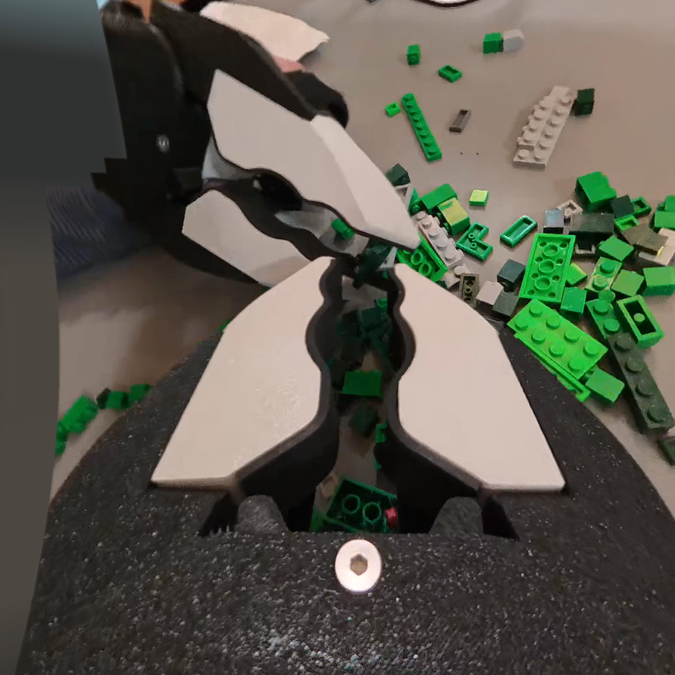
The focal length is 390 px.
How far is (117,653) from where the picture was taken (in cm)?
4.8

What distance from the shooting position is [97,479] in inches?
2.69

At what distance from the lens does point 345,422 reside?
17.0 cm

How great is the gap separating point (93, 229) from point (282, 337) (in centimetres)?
23.4

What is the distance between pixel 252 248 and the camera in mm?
156

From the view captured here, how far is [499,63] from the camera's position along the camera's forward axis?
0.718 feet

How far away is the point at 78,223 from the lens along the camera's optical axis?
10.08 inches

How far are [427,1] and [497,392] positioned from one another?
341mm

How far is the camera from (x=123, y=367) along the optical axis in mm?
237

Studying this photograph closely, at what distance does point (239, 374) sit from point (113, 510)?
0.101 feet

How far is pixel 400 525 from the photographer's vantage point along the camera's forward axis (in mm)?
139

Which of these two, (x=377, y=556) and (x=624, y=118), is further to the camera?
(x=624, y=118)

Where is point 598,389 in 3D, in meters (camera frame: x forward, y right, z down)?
(0.129, 0.089, 0.017)

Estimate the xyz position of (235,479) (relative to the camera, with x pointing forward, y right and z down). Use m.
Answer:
(0.067, -0.016, 0.022)

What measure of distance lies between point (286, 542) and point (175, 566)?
0.014m

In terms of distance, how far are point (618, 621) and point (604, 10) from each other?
304mm

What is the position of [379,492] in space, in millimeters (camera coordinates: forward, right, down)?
(144, 16, 53)

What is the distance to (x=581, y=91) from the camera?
177mm

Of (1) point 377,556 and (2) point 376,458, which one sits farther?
(2) point 376,458
